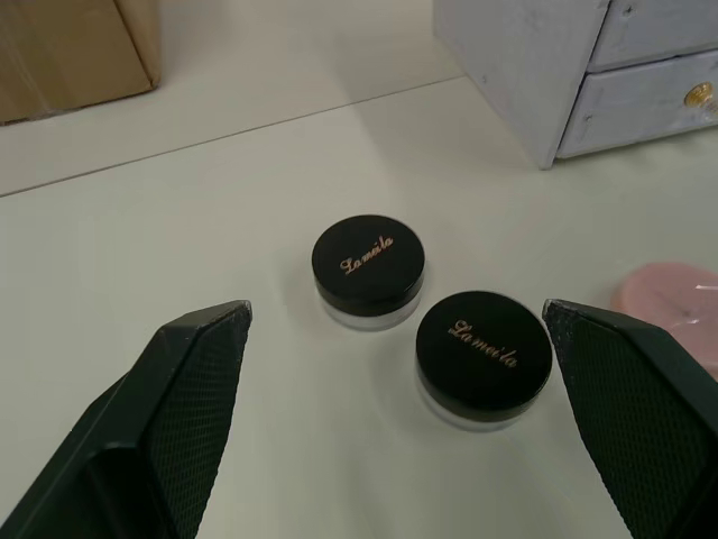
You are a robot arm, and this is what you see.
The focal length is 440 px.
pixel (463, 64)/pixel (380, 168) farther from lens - Pixel (463, 64)
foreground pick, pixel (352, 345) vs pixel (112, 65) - Pixel (352, 345)
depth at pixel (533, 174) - 10.2 inches
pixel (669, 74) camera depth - 8.9 inches
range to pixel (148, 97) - 13.9 inches
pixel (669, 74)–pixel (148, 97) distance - 14.0 inches
